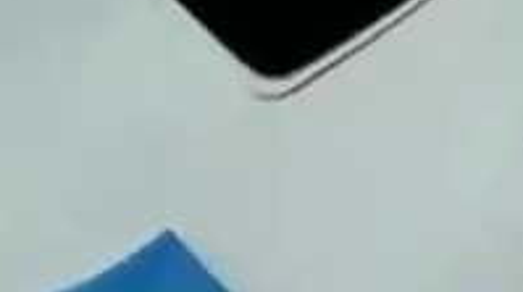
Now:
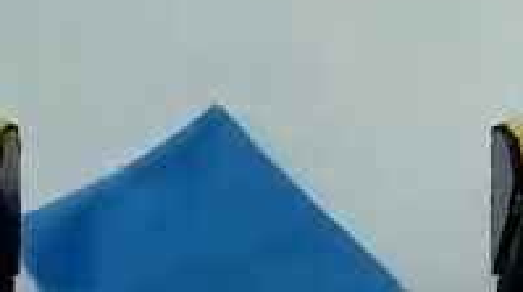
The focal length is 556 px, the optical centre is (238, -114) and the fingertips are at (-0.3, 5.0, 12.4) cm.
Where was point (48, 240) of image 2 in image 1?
out of view
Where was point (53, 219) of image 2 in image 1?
out of view
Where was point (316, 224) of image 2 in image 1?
out of view
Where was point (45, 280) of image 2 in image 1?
out of view
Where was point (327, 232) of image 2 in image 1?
out of view
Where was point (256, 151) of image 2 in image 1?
[204, 273]
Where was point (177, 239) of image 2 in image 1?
out of view
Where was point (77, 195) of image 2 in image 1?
out of view
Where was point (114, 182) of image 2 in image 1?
out of view
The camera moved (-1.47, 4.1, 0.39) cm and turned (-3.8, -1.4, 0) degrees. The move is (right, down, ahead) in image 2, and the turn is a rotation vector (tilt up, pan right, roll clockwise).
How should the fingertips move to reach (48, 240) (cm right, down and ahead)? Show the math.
In image 1: out of view, so can't triangulate
Depth by eye ≈ 14.8 cm
Right of the camera ≈ -6.2 cm
Down from the camera ≈ 11.6 cm
From the fingertips = (right, down, depth) - fingertips = (-6.2, 11.6, 14.8) - (-0.3, 5.0, 12.4) = (-5.9, 6.6, 2.4) cm
Would closing now pinch that exact spot? no
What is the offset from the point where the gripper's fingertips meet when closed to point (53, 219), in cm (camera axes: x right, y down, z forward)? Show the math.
In image 1: out of view, so can't triangulate
Depth by eye ≈ 15.4 cm
Right of the camera ≈ -6.2 cm
Down from the camera ≈ 11.1 cm
From the fingertips = (right, down, depth) - fingertips = (-6.2, 11.1, 15.4) - (-0.3, 5.0, 12.4) = (-5.9, 6.1, 3.0) cm
Would closing now pinch that exact spot? no
